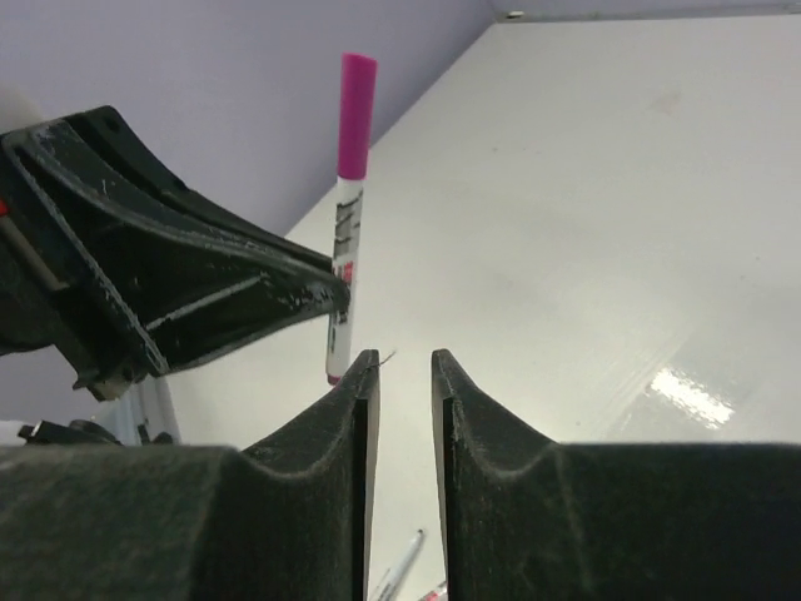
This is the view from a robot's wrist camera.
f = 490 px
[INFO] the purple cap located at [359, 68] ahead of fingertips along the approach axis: 7.7 cm
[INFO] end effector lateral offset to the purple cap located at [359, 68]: 1.5 cm left
